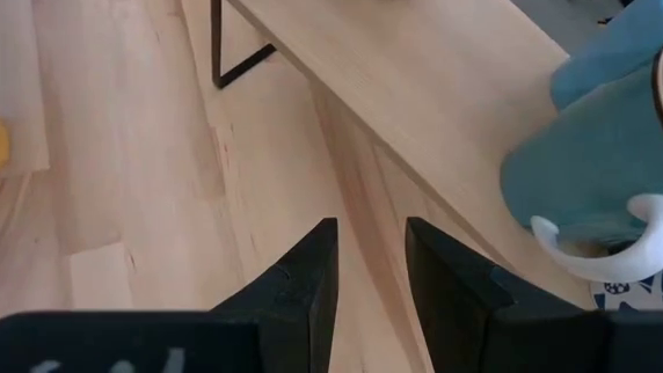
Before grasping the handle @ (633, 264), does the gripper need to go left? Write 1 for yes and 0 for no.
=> 0
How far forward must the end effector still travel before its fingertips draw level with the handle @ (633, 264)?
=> 0.052 meters.
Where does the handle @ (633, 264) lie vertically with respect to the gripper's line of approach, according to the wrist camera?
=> 0.049 meters down.
